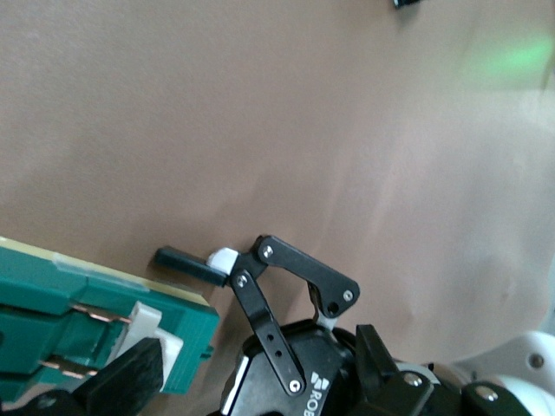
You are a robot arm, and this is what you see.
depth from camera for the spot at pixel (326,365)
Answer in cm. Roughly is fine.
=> Around 17 cm.
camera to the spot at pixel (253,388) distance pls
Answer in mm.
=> Around 166 mm.
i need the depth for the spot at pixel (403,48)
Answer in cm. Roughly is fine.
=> Around 26 cm.
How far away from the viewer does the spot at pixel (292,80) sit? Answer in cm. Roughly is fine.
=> Around 21 cm.
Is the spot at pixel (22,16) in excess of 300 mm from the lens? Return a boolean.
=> False
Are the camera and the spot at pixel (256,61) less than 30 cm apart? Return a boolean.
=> True
